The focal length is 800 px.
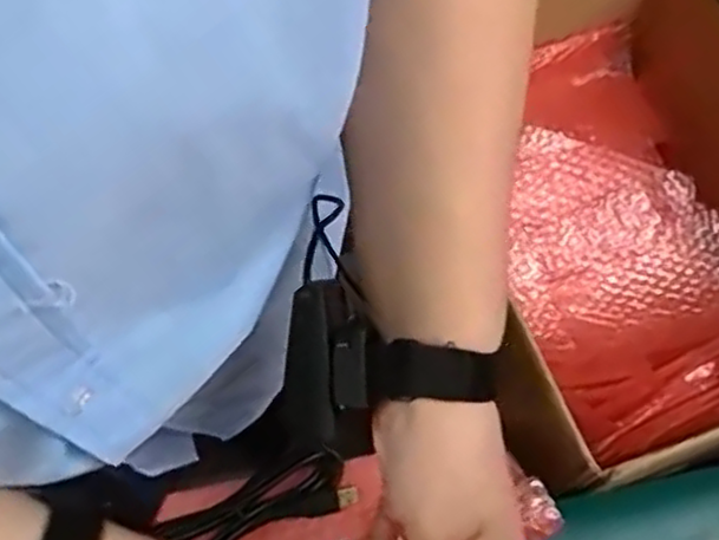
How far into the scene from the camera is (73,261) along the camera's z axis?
203 mm

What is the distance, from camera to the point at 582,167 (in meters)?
0.725

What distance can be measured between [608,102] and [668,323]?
260mm

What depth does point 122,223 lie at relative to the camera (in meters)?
0.209

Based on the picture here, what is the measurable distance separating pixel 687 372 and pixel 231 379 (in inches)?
14.59

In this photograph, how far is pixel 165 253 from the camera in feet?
0.804

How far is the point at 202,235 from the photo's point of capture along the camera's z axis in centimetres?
25.8

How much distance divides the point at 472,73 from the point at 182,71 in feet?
0.590

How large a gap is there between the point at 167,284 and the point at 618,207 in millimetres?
547

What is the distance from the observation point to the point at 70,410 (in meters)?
0.262

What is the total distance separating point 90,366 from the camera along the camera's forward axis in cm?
25.9

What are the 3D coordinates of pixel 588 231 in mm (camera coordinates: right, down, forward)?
(204, -34, 721)

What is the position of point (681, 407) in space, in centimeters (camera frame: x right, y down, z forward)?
(24.2, 10.4, 60.6)

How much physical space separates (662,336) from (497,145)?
0.422m

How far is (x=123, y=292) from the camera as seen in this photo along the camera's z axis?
0.241m

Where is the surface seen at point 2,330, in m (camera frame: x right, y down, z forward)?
(-0.091, 0.015, 0.202)

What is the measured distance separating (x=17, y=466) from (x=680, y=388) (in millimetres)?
501

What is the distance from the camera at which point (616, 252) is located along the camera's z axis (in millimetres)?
718
